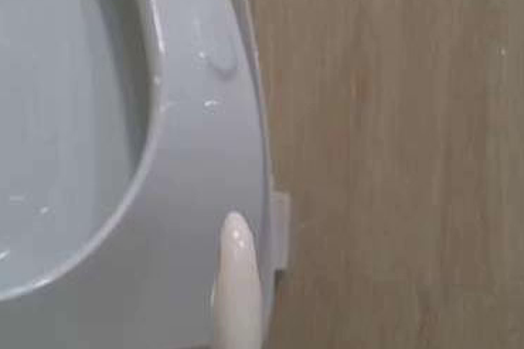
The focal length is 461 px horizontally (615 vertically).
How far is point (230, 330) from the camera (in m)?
0.184
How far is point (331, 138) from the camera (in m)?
0.665
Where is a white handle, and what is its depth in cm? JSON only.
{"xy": [234, 298], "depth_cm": 18.5}
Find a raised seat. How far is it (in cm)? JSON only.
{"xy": [193, 171], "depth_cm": 28.2}
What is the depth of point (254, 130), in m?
0.318
